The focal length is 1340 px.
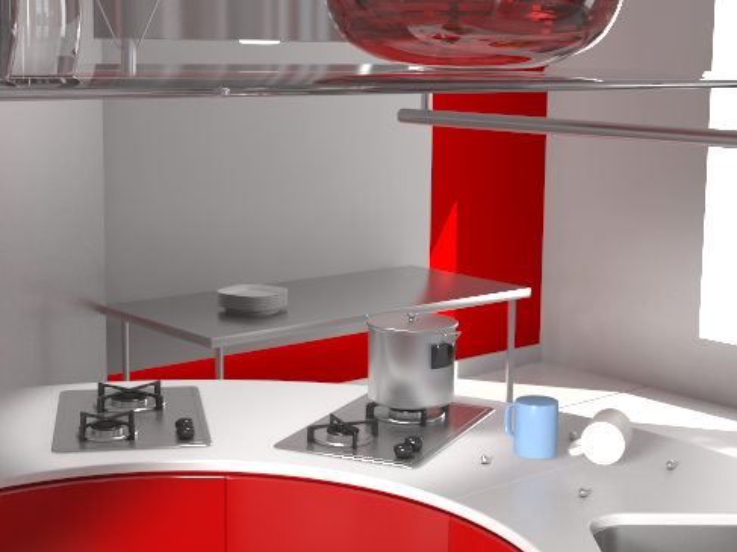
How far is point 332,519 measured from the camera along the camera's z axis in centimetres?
246

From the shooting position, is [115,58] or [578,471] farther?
[115,58]

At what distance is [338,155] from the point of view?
5663 mm

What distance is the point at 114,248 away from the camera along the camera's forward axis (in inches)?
198

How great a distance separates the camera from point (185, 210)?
520 cm

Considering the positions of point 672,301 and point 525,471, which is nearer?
point 525,471

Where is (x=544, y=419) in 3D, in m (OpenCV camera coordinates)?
(0.32, 0.26, 2.45)

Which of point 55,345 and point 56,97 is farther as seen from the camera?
point 55,345

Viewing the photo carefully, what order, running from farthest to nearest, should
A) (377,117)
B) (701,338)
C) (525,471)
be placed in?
1. (701,338)
2. (377,117)
3. (525,471)

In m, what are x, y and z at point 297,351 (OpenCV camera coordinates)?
(-0.32, 0.34, 6.05)

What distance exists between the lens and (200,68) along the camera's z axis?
85cm

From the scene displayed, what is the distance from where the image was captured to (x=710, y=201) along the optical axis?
626 centimetres

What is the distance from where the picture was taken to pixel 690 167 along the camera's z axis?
6280 millimetres

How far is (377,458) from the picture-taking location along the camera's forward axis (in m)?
2.50

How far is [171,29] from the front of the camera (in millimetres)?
2353

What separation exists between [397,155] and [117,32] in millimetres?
3497

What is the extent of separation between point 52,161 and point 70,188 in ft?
0.40

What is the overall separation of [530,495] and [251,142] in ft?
10.7

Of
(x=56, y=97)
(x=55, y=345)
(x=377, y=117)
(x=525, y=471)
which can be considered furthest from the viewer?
(x=377, y=117)

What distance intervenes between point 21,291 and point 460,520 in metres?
2.82

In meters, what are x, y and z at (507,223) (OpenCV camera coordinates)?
(0.71, -0.27, 6.84)

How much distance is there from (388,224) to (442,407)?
3116mm

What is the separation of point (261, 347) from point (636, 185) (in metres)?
2.15
